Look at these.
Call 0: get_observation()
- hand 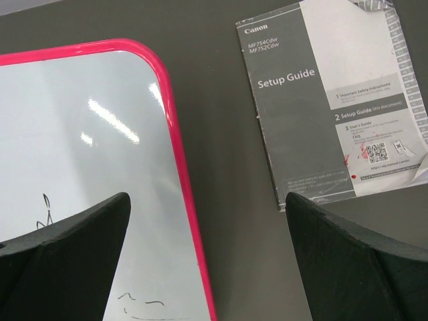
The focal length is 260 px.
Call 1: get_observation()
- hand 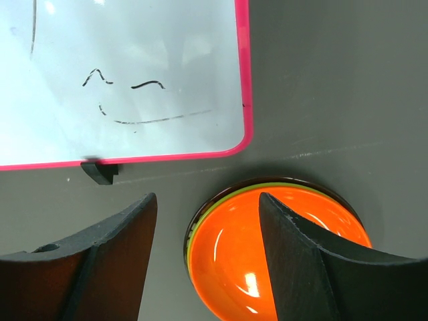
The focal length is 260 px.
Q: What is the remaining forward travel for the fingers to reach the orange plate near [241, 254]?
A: About 9 mm
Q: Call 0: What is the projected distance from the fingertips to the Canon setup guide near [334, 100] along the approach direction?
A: About 179 mm
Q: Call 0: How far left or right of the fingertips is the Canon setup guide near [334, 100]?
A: 150 mm to the right
